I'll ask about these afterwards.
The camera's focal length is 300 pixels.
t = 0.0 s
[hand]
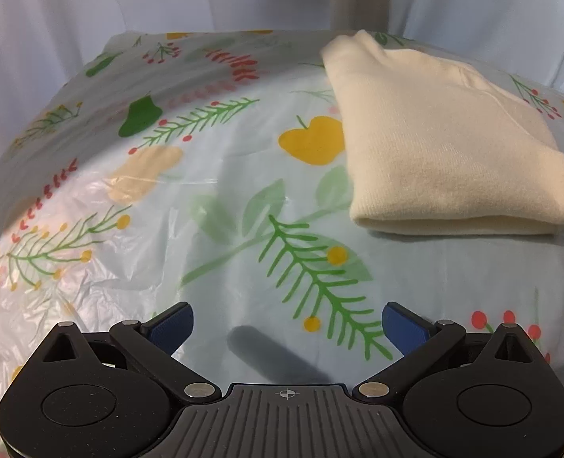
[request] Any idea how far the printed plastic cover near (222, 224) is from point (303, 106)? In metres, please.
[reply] ~0.155 metres
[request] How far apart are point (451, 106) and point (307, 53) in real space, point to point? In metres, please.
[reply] ~0.221 metres
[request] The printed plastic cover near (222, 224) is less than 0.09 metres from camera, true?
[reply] no
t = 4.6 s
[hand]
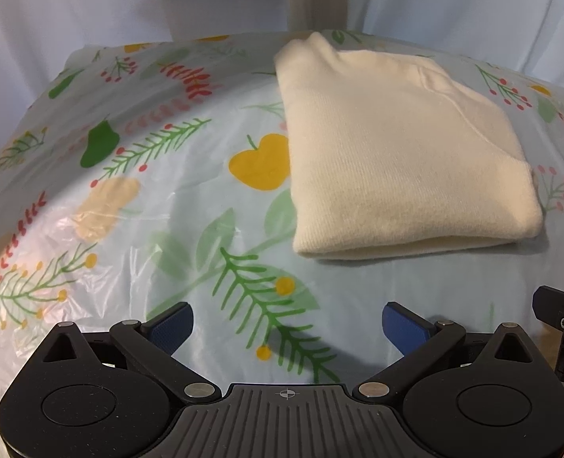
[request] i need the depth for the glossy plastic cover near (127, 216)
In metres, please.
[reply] ~0.235 metres
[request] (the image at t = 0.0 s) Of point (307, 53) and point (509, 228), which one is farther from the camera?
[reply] point (307, 53)
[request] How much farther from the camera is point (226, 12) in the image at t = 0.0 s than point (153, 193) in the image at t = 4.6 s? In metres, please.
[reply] 0.169 metres
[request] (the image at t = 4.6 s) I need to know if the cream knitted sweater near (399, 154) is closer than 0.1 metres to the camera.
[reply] no
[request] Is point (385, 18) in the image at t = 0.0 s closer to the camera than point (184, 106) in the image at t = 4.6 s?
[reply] no
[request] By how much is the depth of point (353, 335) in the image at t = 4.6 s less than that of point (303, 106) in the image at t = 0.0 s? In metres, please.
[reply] 0.104 metres
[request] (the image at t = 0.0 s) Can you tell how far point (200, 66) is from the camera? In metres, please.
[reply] ~0.352 metres
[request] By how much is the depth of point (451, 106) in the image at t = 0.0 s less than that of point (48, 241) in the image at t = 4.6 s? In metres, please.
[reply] 0.032 metres
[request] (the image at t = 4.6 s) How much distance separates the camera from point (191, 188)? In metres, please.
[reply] ~0.244 metres
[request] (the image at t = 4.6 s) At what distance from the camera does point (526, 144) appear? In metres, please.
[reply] ~0.245 metres
